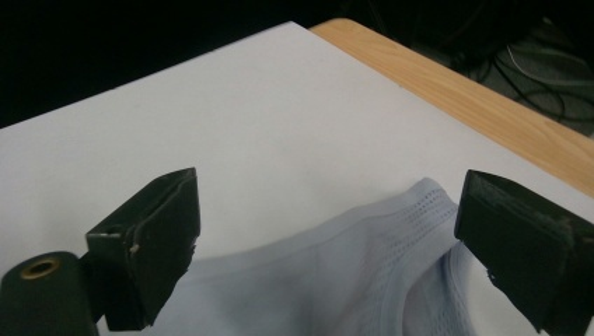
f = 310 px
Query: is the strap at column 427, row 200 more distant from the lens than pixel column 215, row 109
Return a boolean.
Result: false
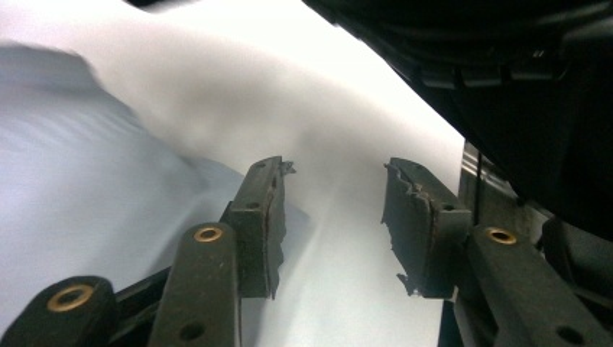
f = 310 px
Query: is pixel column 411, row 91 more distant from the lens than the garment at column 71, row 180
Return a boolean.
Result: true
